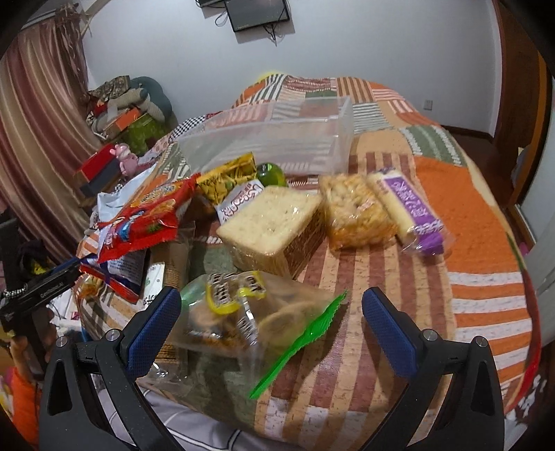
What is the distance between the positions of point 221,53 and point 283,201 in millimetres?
1658

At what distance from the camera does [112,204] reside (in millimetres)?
674

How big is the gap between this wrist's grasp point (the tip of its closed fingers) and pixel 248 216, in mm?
61

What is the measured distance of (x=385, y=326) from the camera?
0.078m

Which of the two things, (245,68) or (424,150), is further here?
(245,68)

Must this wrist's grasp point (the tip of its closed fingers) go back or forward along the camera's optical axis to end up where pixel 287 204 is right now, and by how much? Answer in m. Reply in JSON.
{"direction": "forward", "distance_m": 0.037}

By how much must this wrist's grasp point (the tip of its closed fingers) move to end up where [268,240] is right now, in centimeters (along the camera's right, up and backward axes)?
(-0.2, 3.0, -1.2)

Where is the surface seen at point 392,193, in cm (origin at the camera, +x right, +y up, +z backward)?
(11.0, 3.3, -16.9)

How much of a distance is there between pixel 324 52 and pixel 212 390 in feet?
5.645

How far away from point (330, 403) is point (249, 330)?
0.069m

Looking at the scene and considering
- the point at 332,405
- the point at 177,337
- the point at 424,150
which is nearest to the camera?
the point at 332,405

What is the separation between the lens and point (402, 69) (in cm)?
102.0

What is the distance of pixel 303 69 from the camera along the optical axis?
1.214 metres

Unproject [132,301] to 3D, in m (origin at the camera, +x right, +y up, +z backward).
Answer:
(-0.140, -0.072, -0.175)

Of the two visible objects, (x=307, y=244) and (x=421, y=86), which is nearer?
(x=307, y=244)

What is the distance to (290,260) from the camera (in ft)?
0.478

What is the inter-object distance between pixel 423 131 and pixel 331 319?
34.2 cm

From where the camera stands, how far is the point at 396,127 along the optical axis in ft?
1.040

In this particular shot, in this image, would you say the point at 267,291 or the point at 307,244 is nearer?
the point at 267,291

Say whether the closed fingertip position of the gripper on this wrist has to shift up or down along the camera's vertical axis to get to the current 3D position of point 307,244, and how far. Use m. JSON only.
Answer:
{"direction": "up", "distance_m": 0.026}

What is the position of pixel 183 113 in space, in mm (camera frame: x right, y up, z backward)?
(-757, 1014, -1554)

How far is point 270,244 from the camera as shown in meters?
0.138

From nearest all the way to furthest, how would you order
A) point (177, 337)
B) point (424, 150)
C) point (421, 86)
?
point (177, 337), point (424, 150), point (421, 86)

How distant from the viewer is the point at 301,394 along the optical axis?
9.8 cm

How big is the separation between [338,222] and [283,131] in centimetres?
13.1

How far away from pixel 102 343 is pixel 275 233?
0.120 meters

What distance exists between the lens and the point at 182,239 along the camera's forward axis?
18.2cm
